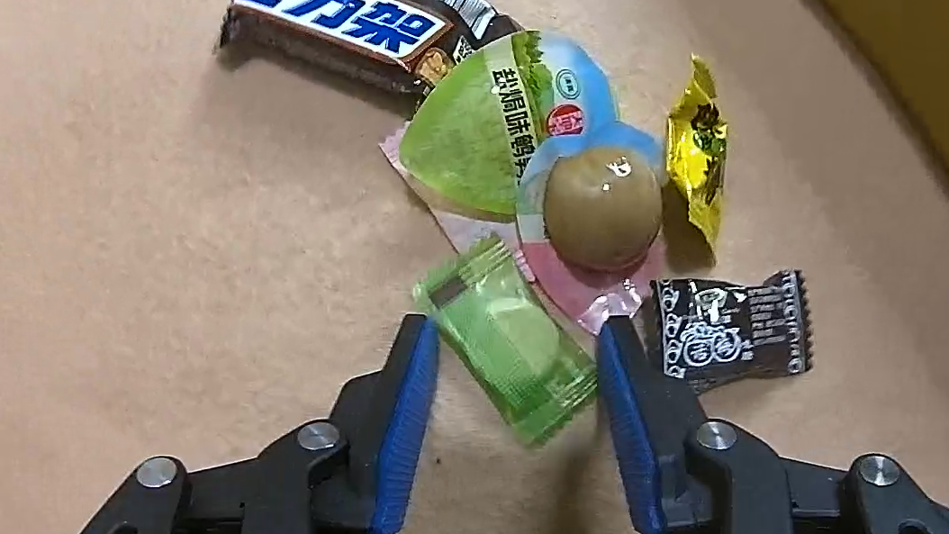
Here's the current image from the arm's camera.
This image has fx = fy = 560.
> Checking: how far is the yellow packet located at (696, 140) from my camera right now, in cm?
12.9cm
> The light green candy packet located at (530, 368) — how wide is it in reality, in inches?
0.9in
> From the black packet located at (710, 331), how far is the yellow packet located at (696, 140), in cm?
4.6cm
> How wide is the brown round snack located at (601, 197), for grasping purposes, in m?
0.026m
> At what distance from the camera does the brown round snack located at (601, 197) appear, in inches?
4.6in
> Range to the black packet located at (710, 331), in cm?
12.2cm
